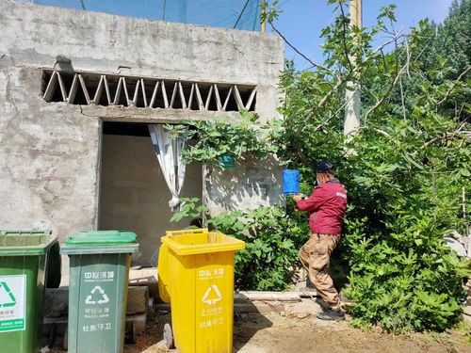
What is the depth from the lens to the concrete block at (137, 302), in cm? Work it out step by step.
Opposite edges: (137, 285), (137, 314)
Physical size across the line of sight ~ 29.0 cm
Apparent size = 314 - 285 = 29 px
Focal length ~ 360 px
Distance = focal length * physical size / apparent size = 360 * 29.0 / 29 = 360.0 cm
